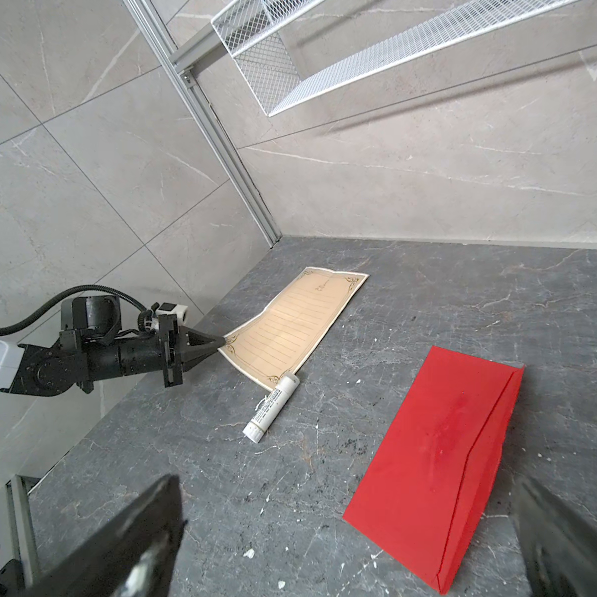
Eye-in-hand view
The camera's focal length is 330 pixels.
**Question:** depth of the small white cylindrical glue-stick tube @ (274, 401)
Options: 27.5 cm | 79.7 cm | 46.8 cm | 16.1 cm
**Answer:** 46.8 cm

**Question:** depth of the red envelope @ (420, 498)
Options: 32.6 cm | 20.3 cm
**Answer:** 32.6 cm

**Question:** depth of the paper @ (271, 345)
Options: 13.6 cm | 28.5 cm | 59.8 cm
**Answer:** 59.8 cm

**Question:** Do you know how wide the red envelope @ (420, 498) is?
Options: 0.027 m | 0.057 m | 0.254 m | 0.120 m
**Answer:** 0.120 m

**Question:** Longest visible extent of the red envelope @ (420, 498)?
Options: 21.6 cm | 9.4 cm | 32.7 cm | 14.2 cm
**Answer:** 21.6 cm

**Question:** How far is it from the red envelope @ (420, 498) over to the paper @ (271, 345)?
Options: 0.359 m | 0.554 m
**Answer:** 0.359 m

